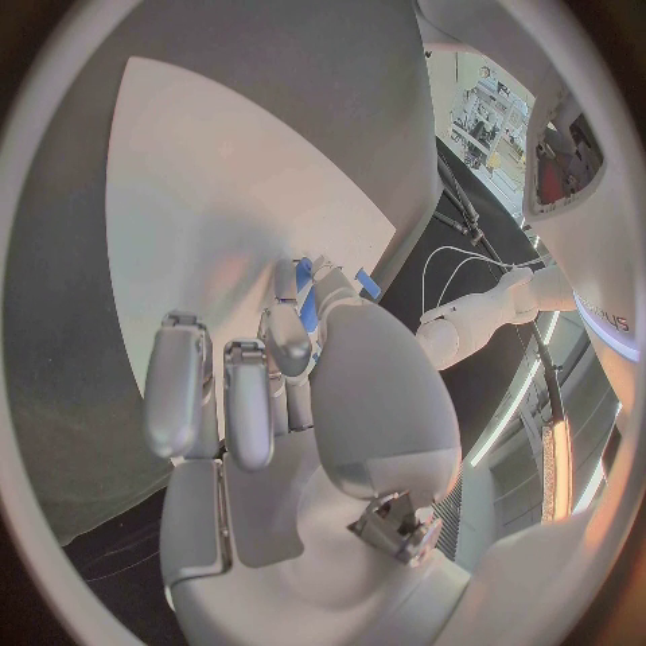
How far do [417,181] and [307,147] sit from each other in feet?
0.879

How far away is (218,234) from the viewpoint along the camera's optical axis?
85mm

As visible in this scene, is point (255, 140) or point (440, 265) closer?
point (255, 140)

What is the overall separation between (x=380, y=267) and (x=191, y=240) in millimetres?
385

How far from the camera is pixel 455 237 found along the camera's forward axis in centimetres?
58.0

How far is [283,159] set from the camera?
3.36 inches

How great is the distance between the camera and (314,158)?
0.325ft

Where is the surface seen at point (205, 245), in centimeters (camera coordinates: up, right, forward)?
(3.3, -6.0, 8.3)

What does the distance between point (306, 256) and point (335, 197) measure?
4.9 cm

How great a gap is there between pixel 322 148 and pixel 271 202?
0.150 ft

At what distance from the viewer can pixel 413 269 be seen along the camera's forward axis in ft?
2.291

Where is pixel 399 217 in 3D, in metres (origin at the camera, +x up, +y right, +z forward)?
(0.150, 0.145, 0.285)

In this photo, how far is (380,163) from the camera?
152mm

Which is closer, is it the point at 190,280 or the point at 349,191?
the point at 190,280

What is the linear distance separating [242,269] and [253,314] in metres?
0.043

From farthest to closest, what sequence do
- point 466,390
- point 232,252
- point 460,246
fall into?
point 466,390 → point 460,246 → point 232,252

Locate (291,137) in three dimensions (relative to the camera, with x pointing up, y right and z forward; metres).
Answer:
(0.081, -0.015, 0.080)

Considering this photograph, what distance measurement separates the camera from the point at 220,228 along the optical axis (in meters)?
0.084

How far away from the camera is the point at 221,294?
110mm

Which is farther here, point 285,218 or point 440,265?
point 440,265

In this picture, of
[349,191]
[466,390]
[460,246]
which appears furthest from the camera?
[466,390]

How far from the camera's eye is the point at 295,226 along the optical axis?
0.413ft
